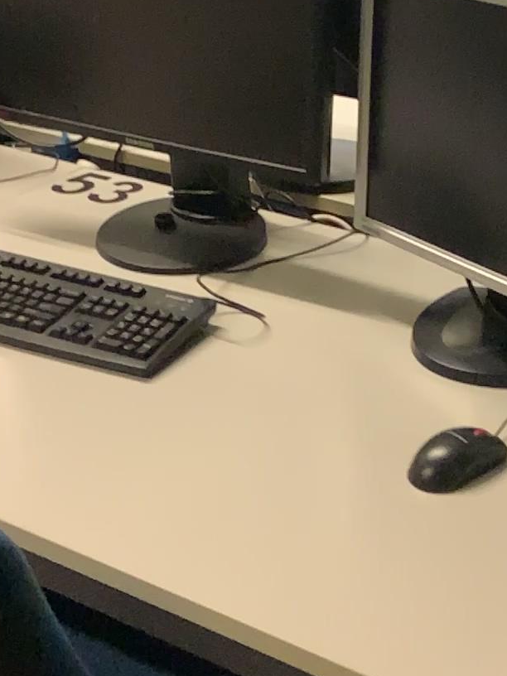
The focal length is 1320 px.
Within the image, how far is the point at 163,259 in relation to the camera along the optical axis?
6.07 ft

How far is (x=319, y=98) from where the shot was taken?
5.46ft

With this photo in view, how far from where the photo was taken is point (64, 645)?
1.08 metres

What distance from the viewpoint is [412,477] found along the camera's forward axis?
134 centimetres

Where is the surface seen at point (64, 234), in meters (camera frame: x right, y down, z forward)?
(-0.28, -0.15, 1.94)

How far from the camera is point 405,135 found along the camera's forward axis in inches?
62.3

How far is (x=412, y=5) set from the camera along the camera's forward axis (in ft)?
4.92

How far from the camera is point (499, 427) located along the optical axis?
145 centimetres

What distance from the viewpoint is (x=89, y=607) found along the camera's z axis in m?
1.41

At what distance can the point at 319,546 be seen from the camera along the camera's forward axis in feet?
4.17

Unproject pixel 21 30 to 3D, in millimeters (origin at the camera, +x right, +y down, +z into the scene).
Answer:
(-328, -433, 1848)

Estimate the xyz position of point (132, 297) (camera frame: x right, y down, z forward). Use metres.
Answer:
(-0.16, -0.05, 1.71)
